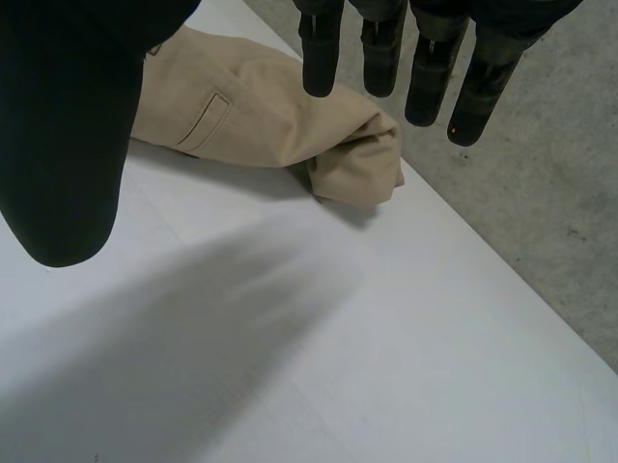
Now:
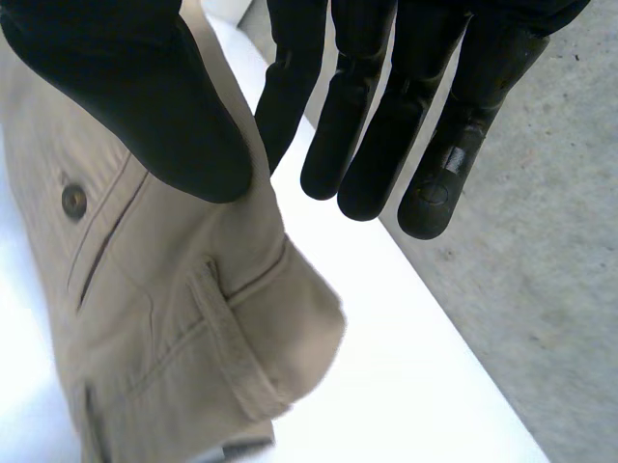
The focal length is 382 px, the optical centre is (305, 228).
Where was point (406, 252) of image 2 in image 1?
[415, 166]
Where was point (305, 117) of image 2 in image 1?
[277, 35]
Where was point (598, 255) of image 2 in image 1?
out of view
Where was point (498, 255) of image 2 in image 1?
[523, 147]
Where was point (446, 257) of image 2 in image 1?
[463, 162]
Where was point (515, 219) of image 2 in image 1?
[538, 102]
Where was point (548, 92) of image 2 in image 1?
out of view
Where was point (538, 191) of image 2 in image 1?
[563, 63]
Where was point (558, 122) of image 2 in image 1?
out of view
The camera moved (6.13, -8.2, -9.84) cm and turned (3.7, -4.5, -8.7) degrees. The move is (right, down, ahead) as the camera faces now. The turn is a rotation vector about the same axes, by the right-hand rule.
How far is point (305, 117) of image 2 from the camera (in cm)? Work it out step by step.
Match in image 1: (277, 35)
Lens distortion: small
Corrected for the turn = (277, 35) rotated by (-3.7, 4.5, 8.7) degrees = (334, 65)
Shift in y = 65 - 117 = -52 px
Pixels from centre = 65 - 228 = -163 px
Depth = (focal length · move down - pixels from centre · move ahead) / shift = (382 · (-8.2) - (-163) · (-9.84)) / (-52) = (-3132.4 - 1603.92) / (-52) = -4736.32 / (-52) = 91.1 cm
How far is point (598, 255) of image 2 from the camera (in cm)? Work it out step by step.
Match in image 1: out of view, so can't triangulate
Depth by eye ≈ 58.8 cm
